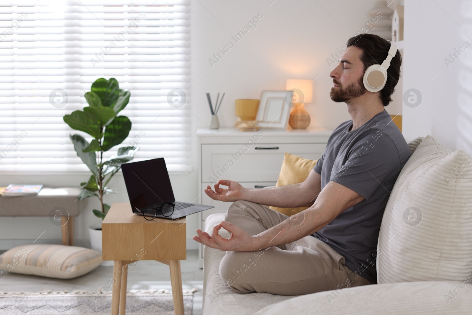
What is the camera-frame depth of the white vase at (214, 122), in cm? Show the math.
Edge pixels: (214, 114), (214, 129)
Physical size across the view ≈ 11.4 cm
Size in the image = 129 − 114 = 15 px
Focal length ≈ 400 px
Distance from the camera = focal length × physical size ÷ size in the image = 400 × 11.4 ÷ 15 = 304.0 cm
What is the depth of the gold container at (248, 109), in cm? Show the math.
Edge pixels: (235, 107), (258, 107)
Physical size across the view ≈ 18.1 cm
Size in the image = 258 − 235 = 23 px
Distance from the camera = focal length × physical size ÷ size in the image = 400 × 18.1 ÷ 23 = 314.8 cm
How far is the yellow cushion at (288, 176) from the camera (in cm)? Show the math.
Edge pixels: (302, 157), (285, 215)
Physical size across the view ≈ 32.2 cm
Size in the image = √((302 − 285)² + (215 − 157)²) = 60 px
Distance from the camera = focal length × physical size ÷ size in the image = 400 × 32.2 ÷ 60 = 214.7 cm
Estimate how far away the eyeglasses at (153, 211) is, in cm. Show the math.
Edge pixels: (142, 215), (174, 205)
Physical size across the view ≈ 14.4 cm
Size in the image = √((174 − 142)² + (215 − 205)²) = 34 px
Distance from the camera = focal length × physical size ÷ size in the image = 400 × 14.4 ÷ 34 = 169.4 cm
